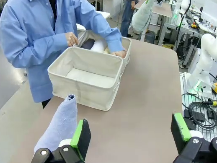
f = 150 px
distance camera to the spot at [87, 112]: 0.62 m
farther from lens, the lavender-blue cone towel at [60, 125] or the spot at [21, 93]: The spot at [21, 93]
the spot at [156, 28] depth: 3.40 m
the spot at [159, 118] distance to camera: 0.63 m
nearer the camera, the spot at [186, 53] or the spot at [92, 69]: The spot at [92, 69]
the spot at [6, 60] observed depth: 2.27 m
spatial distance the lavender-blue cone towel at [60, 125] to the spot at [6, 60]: 2.56 m
